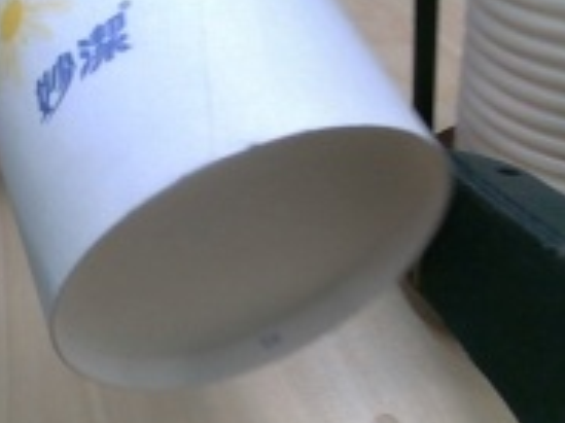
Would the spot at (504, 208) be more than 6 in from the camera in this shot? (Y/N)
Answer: N
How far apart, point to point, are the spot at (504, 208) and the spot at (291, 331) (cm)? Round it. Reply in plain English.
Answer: The Euclidean distance from the spot at (504, 208) to the spot at (291, 331) measures 4 cm.
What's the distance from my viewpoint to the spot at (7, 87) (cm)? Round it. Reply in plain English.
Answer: The spot at (7, 87) sits 8 cm from the camera.
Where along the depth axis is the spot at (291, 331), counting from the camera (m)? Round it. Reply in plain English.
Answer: The spot at (291, 331) is at a depth of 0.11 m.
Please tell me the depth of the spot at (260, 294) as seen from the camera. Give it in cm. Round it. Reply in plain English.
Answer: Along the camera's viewing axis, the spot at (260, 294) is 9 cm out.
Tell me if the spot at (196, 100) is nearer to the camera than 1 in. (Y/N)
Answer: N
